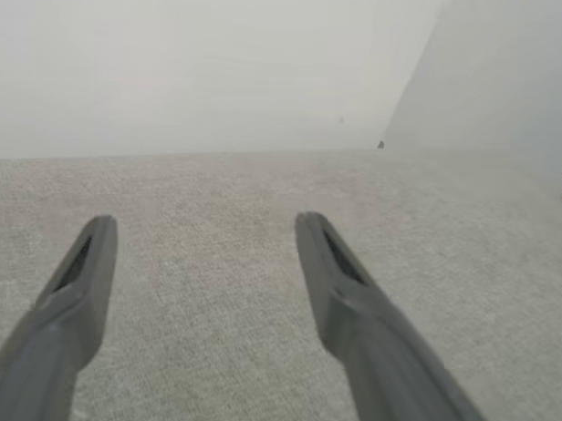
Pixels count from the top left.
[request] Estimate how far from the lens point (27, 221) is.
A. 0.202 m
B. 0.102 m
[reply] A
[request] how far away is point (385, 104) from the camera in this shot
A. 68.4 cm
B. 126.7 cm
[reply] A
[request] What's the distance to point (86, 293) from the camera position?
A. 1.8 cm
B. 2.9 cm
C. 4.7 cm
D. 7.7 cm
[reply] D
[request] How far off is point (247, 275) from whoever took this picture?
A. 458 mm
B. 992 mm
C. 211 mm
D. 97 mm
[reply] C
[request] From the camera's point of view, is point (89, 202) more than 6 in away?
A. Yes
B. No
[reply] A
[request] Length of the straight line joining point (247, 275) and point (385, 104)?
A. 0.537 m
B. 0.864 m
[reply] A
